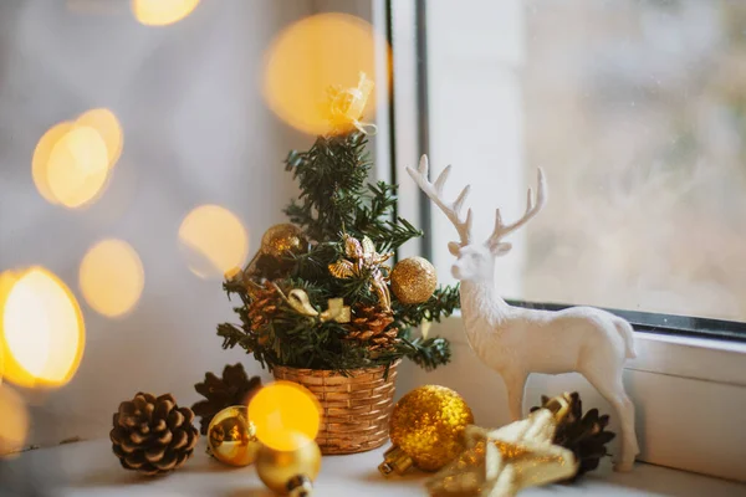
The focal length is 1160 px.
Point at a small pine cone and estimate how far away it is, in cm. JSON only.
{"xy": [153, 434], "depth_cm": 70.7}
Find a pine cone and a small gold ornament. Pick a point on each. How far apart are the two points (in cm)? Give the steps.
Pine cone: pixel (582, 434), depth ≈ 68.4 cm
Small gold ornament: pixel (427, 430), depth ≈ 69.2 cm
Gap in the image plane ≈ 9.1 cm
Depth gap = 69.2 - 68.4 = 0.8 cm
Total distance = √(gap in the image plane² + depth gap²) = √(9.1² + 0.8²) = 9.1 cm
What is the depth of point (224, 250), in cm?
86.9
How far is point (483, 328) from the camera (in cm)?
72.2
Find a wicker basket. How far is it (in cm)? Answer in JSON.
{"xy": [348, 405], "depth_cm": 74.0}
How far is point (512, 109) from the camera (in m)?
0.832
